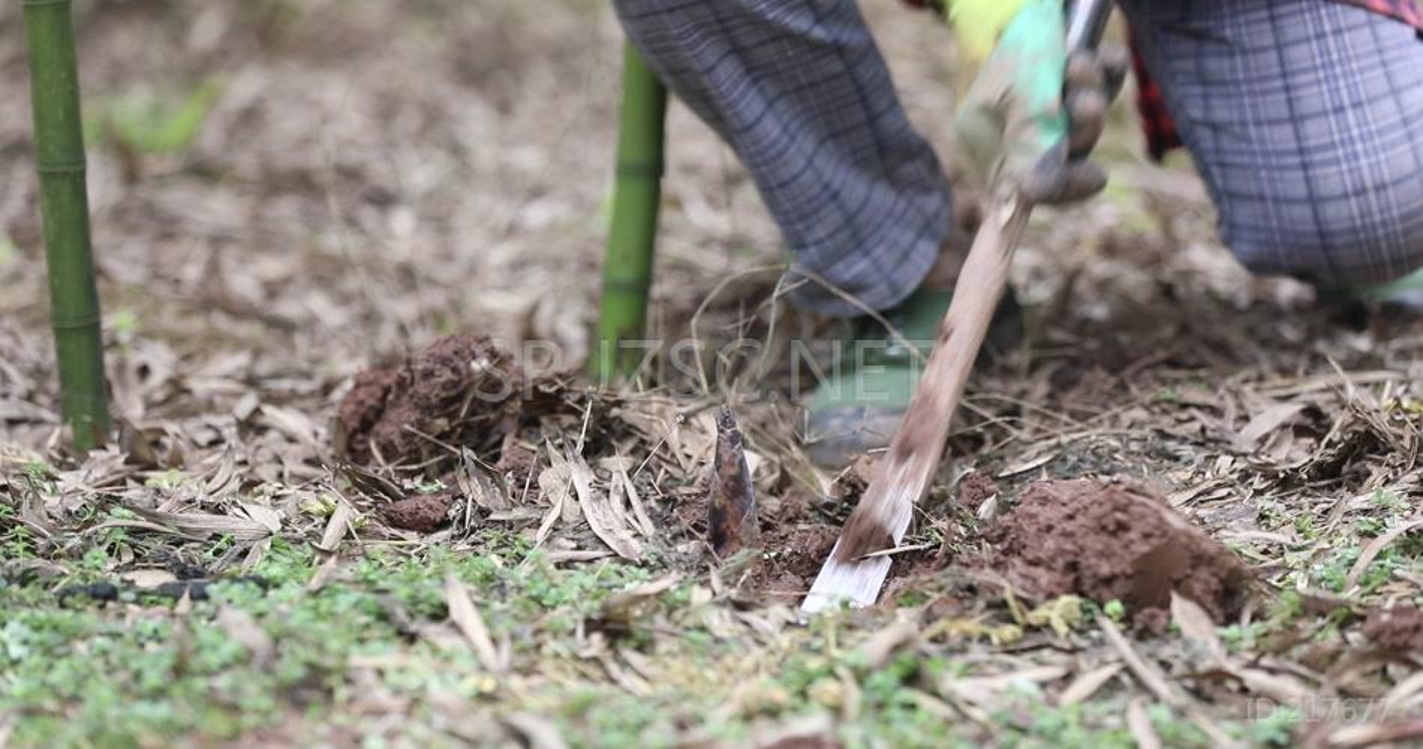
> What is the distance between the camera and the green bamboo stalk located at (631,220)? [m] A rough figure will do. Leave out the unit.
1.8
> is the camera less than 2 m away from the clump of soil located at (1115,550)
yes
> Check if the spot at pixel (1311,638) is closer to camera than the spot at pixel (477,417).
yes
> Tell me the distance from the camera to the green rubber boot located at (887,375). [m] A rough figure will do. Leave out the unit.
1.8
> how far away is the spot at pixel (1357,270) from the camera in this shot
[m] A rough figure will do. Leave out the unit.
1.9
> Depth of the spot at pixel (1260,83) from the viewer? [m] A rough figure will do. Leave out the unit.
1.8
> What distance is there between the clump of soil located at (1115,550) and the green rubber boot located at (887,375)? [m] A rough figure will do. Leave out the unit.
0.4
